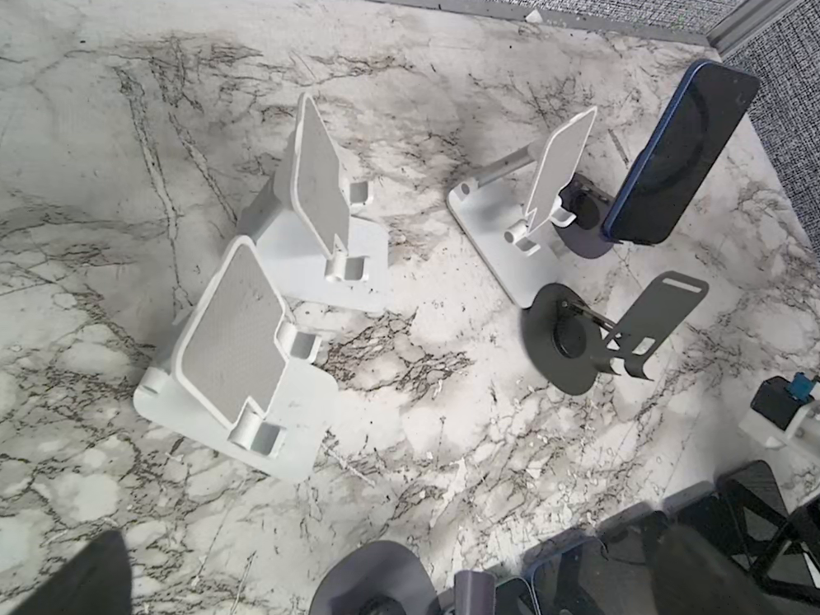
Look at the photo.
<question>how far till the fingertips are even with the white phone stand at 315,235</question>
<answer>Approximately 19.9 centimetres.</answer>
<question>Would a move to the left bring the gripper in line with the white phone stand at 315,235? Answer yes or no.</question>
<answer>Yes.</answer>
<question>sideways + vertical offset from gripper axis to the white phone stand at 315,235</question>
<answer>Left: 3.6 centimetres, down: 3.7 centimetres.</answer>
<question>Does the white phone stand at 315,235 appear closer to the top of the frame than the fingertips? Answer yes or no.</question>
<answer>Yes.</answer>
